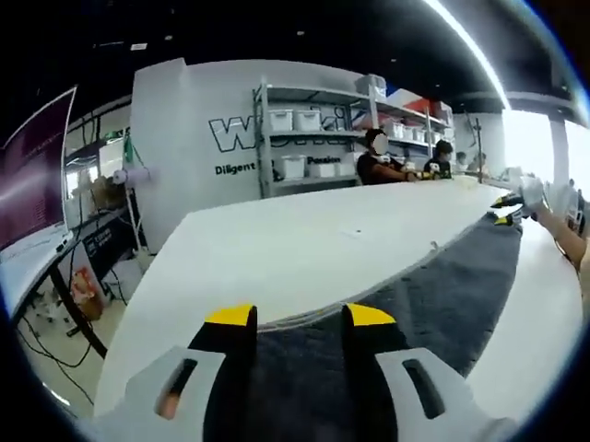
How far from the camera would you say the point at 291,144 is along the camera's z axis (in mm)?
2605

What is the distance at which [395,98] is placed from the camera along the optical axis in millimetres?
3176

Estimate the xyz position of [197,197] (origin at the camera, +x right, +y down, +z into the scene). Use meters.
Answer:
(-1.286, -0.300, 2.258)

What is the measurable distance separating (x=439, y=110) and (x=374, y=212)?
530.0cm

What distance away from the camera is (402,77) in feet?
8.701

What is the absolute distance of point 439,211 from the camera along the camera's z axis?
0.535 m

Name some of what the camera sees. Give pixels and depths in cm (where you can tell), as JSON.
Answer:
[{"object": "long dark grey towel", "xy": [433, 285], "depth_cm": 20.5}, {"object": "white table", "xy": [304, 239], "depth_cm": 42.6}, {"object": "screen", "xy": [37, 175]}]

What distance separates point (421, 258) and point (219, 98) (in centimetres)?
271.9

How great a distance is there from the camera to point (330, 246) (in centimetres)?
38.3

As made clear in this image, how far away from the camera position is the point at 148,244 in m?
2.006

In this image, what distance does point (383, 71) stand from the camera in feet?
8.261

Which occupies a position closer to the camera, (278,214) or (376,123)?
(278,214)

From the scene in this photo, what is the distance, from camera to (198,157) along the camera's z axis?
215.0 cm

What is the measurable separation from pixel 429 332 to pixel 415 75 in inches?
168.72

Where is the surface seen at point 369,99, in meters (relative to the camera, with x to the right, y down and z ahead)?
(1.007, -1.720, 2.259)

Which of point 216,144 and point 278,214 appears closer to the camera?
point 278,214

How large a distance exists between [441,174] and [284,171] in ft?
5.613

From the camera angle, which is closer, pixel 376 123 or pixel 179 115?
pixel 179 115
